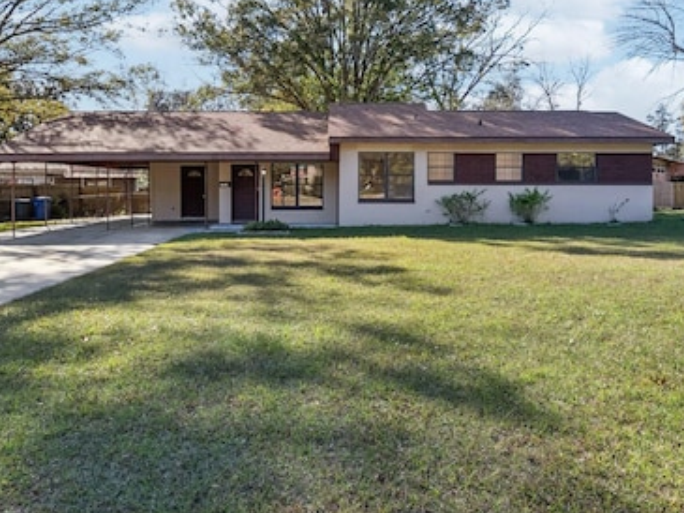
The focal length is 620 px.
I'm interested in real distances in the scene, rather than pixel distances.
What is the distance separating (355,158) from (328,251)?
6750 millimetres

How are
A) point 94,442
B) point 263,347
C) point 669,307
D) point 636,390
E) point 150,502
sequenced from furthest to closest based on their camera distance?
point 669,307
point 263,347
point 636,390
point 94,442
point 150,502

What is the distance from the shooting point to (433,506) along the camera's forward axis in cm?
276

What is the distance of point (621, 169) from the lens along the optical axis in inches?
720

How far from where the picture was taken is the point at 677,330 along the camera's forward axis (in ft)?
17.6

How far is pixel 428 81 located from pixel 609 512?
27.7 meters

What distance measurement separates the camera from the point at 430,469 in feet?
10.0

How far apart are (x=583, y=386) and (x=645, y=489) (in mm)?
1204

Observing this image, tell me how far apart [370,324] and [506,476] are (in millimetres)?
2737

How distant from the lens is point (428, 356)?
4.69 metres

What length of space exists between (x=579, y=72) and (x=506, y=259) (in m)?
38.9

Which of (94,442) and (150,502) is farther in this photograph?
(94,442)

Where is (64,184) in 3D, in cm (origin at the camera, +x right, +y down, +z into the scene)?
(-1143, -304, 2524)

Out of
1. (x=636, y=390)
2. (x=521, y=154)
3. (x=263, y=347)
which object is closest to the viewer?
(x=636, y=390)

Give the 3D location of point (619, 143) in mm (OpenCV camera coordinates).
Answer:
(8123, -3355, 17744)

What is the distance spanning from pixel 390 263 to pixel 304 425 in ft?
21.0

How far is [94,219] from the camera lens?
75.9 feet

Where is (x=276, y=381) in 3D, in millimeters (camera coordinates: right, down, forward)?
(-433, 809, 4165)

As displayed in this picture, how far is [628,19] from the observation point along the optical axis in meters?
25.4

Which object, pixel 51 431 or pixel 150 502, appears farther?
pixel 51 431

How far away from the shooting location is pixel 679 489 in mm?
2879

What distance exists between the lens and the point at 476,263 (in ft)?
31.4

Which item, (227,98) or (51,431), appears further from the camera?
(227,98)
